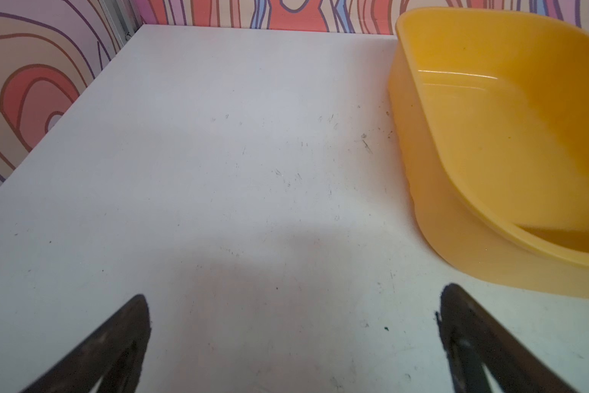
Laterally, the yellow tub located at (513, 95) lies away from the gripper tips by 10 in right.
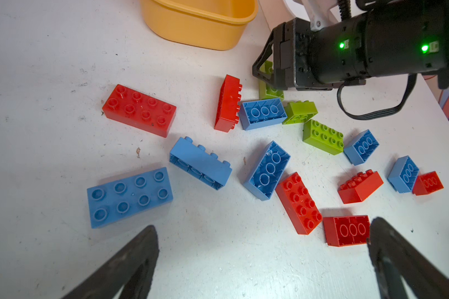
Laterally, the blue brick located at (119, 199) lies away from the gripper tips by 4 in left.
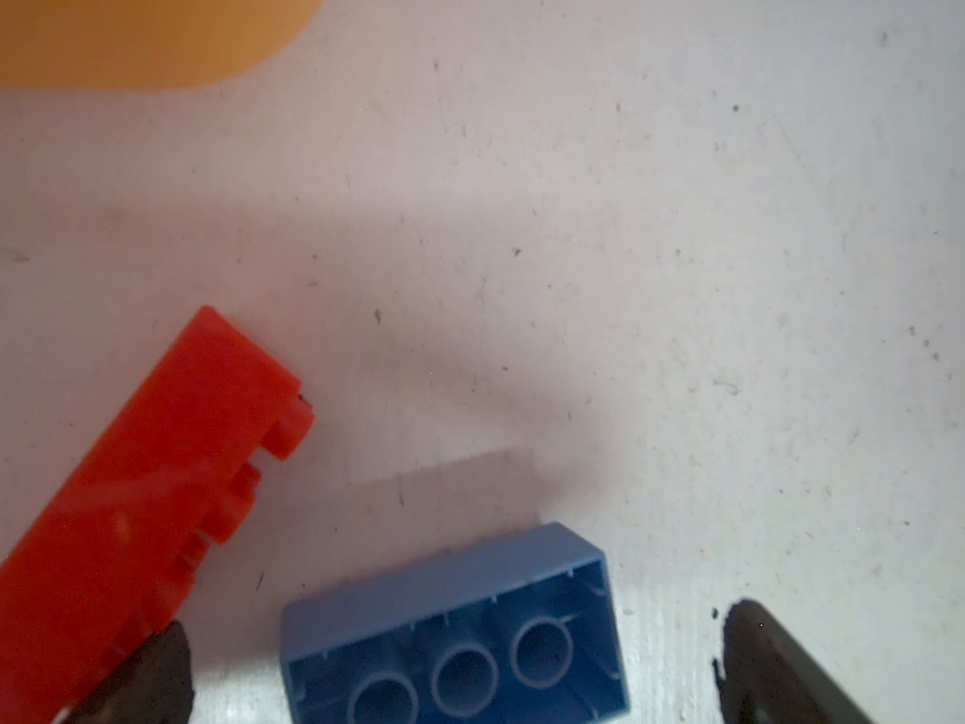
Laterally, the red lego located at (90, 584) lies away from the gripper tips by 2 in left.
